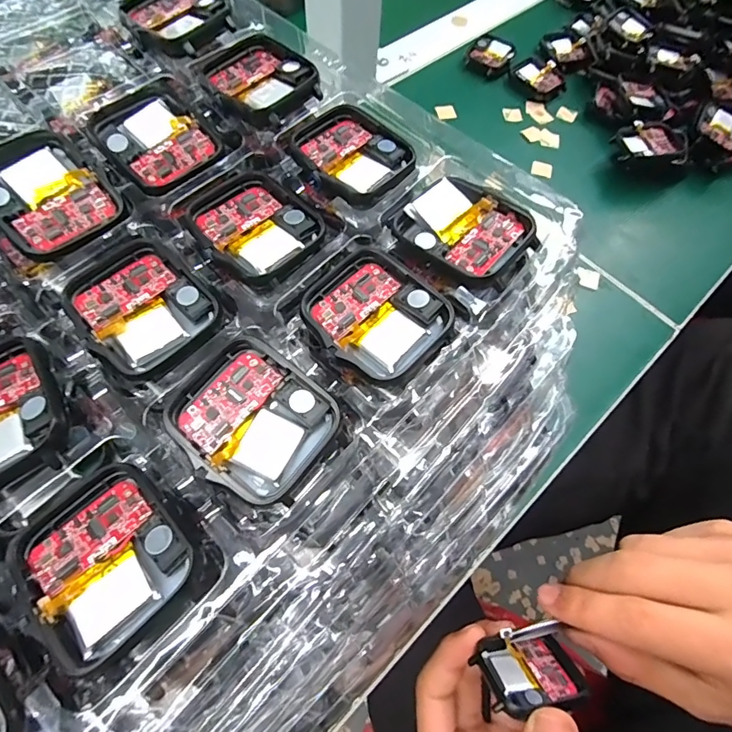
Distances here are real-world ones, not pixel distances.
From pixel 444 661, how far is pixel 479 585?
739 mm

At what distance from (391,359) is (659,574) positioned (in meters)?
0.170

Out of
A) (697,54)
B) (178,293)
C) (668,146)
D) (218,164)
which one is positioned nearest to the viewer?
(178,293)

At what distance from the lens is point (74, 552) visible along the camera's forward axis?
11.6 cm

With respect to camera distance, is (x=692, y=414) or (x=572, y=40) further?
(x=572, y=40)

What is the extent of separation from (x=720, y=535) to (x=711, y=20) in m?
0.427

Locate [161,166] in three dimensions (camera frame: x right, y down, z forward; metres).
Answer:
(-0.077, -0.075, 0.167)

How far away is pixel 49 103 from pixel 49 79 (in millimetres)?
17

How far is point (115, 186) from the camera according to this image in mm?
161

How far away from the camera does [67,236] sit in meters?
0.153

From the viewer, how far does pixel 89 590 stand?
11.1 cm

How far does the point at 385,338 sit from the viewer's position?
0.143 m

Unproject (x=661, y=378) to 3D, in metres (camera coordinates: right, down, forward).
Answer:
(0.235, 0.010, 0.352)

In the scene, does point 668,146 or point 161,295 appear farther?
point 668,146

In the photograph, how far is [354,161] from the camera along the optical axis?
0.574ft

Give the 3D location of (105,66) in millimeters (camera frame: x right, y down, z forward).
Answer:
(-114, -131, 194)

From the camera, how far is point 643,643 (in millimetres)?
192

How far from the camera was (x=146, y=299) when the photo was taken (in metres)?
0.146

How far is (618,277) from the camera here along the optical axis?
31.2cm

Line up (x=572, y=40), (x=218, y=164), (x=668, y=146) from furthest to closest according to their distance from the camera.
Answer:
1. (x=572, y=40)
2. (x=668, y=146)
3. (x=218, y=164)

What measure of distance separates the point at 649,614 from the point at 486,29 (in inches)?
18.47

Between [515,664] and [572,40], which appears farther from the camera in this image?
[572,40]

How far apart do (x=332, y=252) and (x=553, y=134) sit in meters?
0.306
